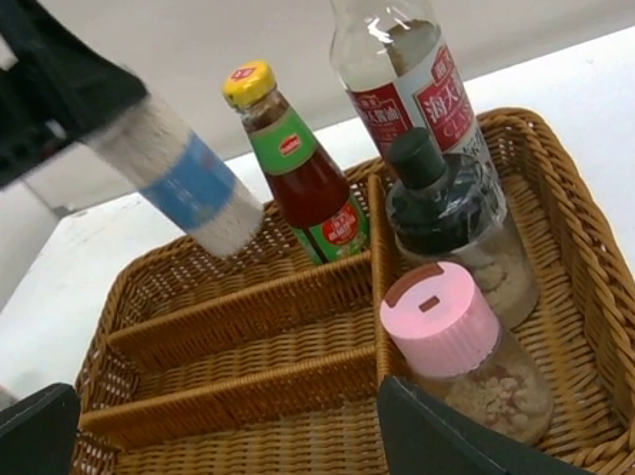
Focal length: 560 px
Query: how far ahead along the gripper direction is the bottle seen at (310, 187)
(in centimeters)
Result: 22.7 cm
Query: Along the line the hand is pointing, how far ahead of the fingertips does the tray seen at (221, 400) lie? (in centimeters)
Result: 13.2 cm
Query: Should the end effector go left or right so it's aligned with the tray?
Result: left
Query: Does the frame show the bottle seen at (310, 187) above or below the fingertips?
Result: above
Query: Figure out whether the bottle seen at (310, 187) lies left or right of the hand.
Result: right
